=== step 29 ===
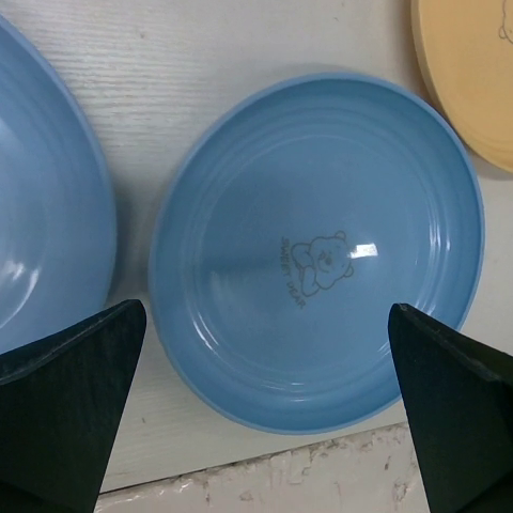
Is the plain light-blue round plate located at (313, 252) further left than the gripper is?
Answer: No.
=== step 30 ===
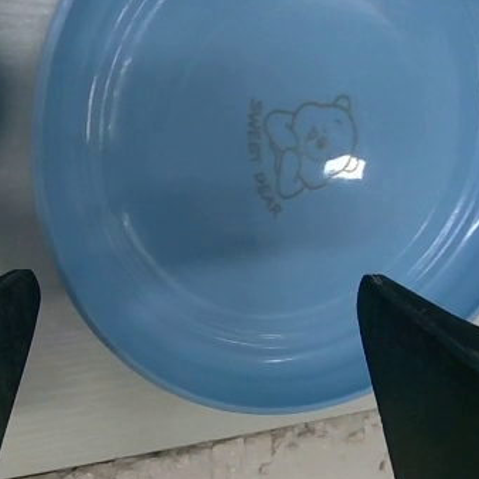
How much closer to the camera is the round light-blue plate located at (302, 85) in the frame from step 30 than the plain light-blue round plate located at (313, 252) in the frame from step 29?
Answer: 4.5 cm.
